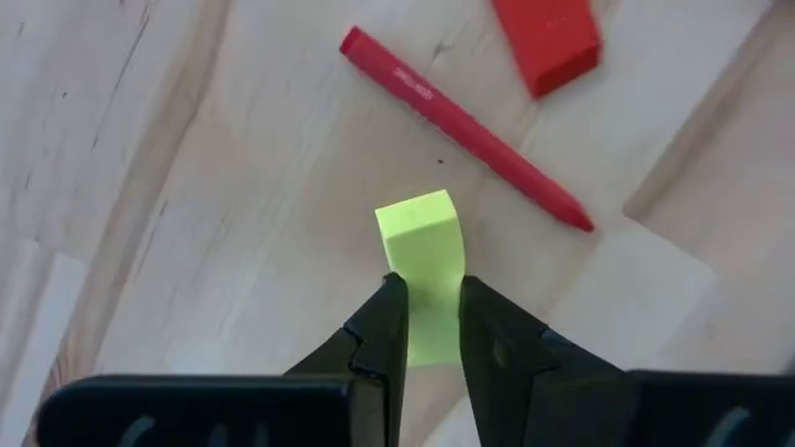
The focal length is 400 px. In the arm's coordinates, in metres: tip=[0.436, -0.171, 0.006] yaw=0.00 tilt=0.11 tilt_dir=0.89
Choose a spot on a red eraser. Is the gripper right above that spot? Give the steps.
Red eraser: pixel (550, 29)
Where the gripper would land: (429, 275)
Gap right in the picture ≈ 0.029 m
Gap up in the picture ≈ 0.069 m
Picture right, in the arm's axes = (cos(yaw), sin(yaw)) = (cos(0.00), sin(0.00)) = (1.000, 0.000)
Picture up, in the arm's axes = (-sin(yaw), cos(yaw)) = (0.000, 1.000)
Move = gap right · picture right + gap up · picture up = 0.029 · (1.000, 0.000) + 0.069 · (0.000, 1.000) = (0.029, 0.069) m
Goal = tip + move = (0.436, -0.171) + (0.029, 0.069) = (0.465, -0.102) m
Length of the move = √(0.029² + 0.069²) = 0.075 m
Lined up (within 0.02 m)? 0.075 ≥ 0.02, so no
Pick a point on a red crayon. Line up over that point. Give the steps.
Red crayon: pixel (365, 51)
Where the gripper would land: (429, 275)
Gap right in the picture ≈ -0.017 m
Gap up in the picture ≈ 0.064 m
Picture right, in the arm's axes = (cos(yaw), sin(yaw)) = (cos(0.00), sin(0.00)) = (1.000, 0.000)
Picture up, in the arm's axes = (-sin(yaw), cos(yaw)) = (0.000, 1.000)
Move = gap right · picture right + gap up · picture up = -0.017 · (1.000, 0.000) + 0.064 · (0.000, 1.000) = (-0.017, 0.064) m
Goal = tip + move = (0.436, -0.171) + (-0.017, 0.064) = (0.419, -0.107) m
Length of the move = √((-0.017)² + 0.064²) = 0.066 m
Lined up already (within 0.02 m)? 0.066 ≥ 0.02, so no
